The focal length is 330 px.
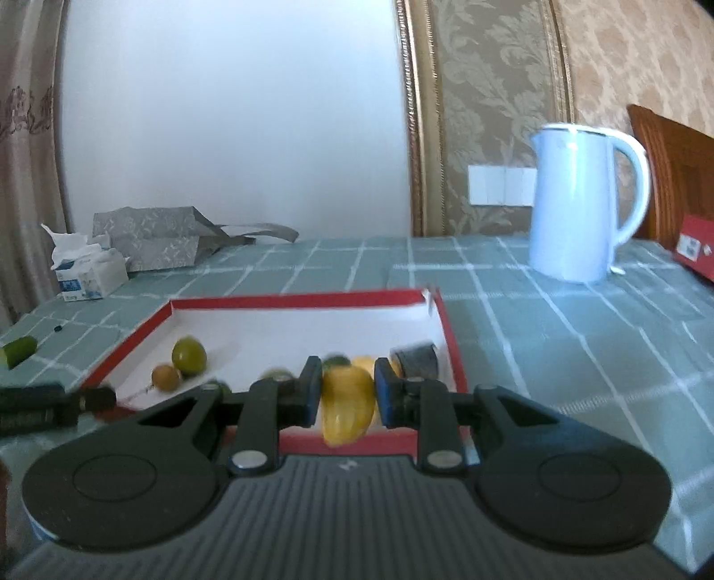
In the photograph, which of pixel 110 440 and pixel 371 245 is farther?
pixel 371 245

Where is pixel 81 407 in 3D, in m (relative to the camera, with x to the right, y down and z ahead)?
(-0.173, 0.080, 0.153)

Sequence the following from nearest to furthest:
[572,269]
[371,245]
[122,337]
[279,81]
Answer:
[122,337]
[572,269]
[371,245]
[279,81]

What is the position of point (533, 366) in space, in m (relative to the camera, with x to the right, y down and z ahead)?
(0.166, 0.074, 0.259)

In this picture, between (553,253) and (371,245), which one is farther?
(371,245)

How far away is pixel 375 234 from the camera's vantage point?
0.828 meters

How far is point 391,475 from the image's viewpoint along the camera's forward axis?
5.2cm

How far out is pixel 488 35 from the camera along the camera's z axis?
21.26 inches

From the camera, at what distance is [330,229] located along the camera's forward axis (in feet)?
2.757

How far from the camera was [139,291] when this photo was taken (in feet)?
1.666

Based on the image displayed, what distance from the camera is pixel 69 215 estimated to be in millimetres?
938

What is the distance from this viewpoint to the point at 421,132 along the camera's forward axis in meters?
0.641

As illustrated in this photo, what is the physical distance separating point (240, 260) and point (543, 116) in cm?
73.1

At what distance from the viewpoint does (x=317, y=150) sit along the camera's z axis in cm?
77.1

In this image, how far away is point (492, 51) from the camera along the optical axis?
1.822 feet

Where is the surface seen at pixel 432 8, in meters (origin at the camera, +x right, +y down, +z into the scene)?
(0.187, -0.613, 0.533)

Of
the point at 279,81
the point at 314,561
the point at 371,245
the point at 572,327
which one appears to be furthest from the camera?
the point at 279,81

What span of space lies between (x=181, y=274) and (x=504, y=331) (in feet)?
1.758

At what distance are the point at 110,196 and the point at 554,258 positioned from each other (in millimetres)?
1228

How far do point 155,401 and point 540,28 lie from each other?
97.6cm

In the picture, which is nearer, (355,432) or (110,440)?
(110,440)

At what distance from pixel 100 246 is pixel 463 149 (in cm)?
76.2

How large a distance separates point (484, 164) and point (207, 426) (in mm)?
737
